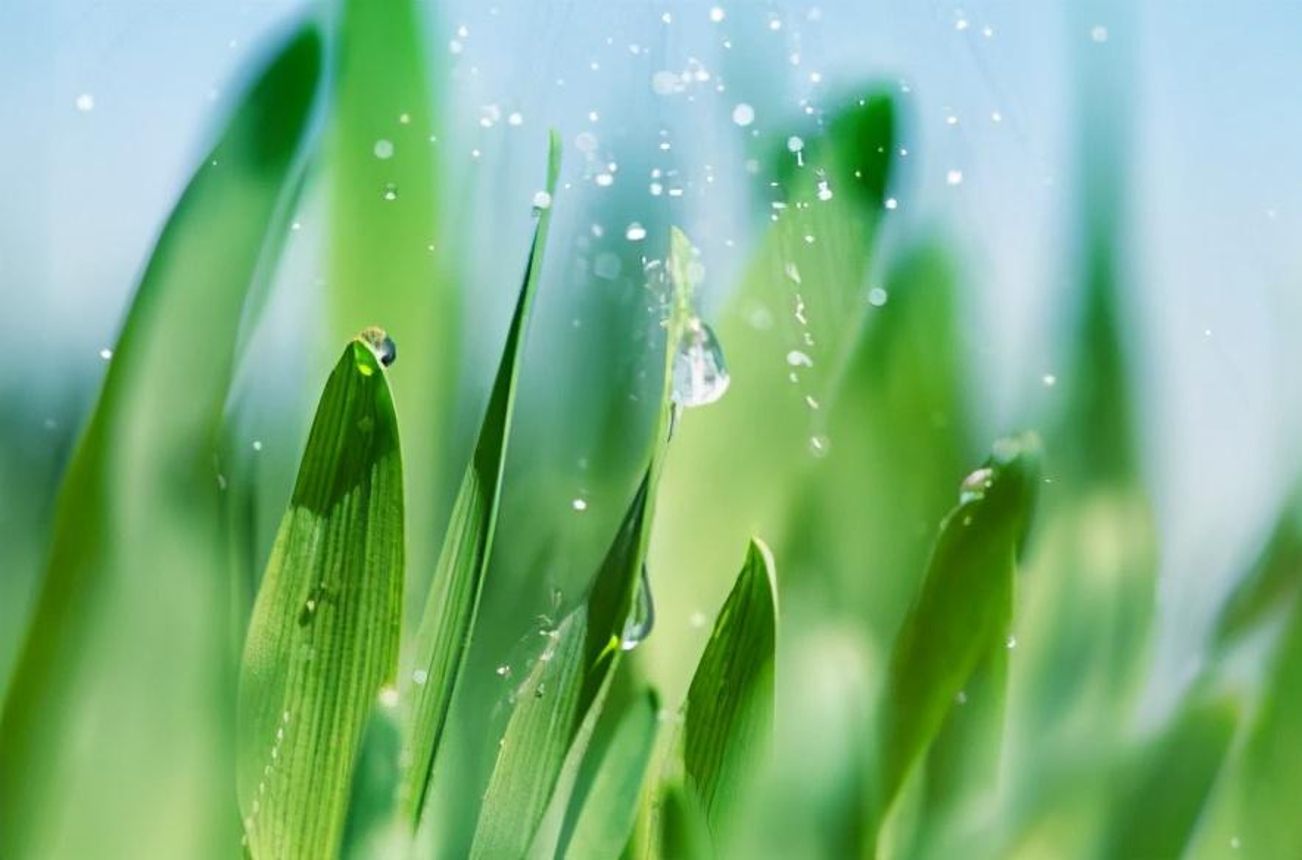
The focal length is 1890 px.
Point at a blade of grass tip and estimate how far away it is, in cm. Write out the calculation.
Position in the image: (467, 545)
Endpoints: (408, 816), (556, 139)
Size in pixels = √((556 - 408)² + (816 - 139)²) = 693 px
True size ≈ 3.0 cm
Distance = focal length × true size / size in pixels = 1890 × 3.0 / 693 = 8.2 cm
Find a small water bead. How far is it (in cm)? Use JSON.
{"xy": [698, 367], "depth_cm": 9.2}
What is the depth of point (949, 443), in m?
0.104
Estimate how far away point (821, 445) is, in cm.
10.2
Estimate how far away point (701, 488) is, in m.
0.101
